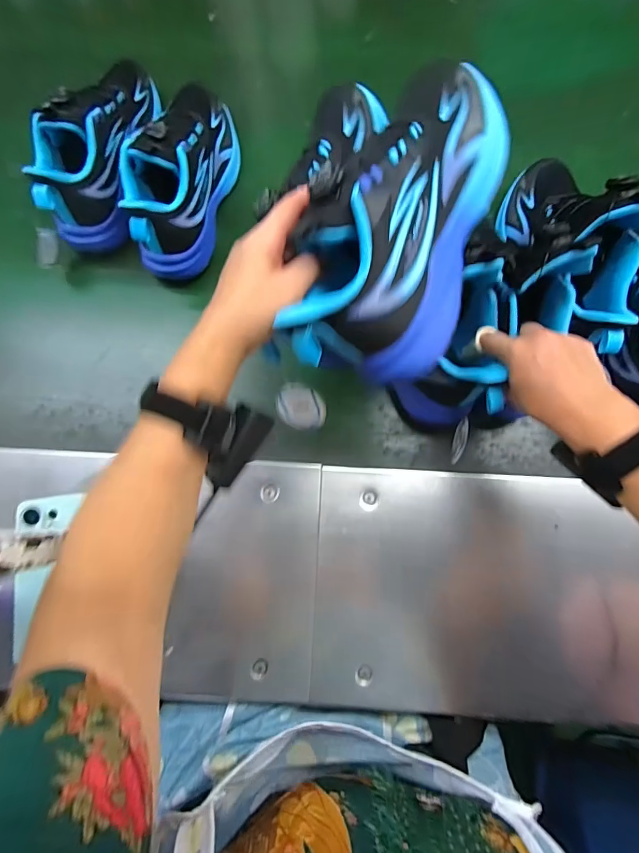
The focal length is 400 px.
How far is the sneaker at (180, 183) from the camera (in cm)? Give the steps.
Edges: (205, 88), (146, 268)
Physical span across the view ≈ 22.3 cm
Span in the image = √((205 − 146)² + (268 − 88)²) = 189 px
Depth = focal length × physical span ÷ span in the image = 400 × 22.3 ÷ 189 = 47.2 cm
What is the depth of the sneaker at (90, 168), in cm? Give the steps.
Edges: (129, 59), (78, 252)
Physical span across the view ≈ 24.1 cm
Span in the image = √((129 − 78)² + (252 − 59)²) = 200 px
Depth = focal length × physical span ÷ span in the image = 400 × 24.1 ÷ 200 = 48.2 cm
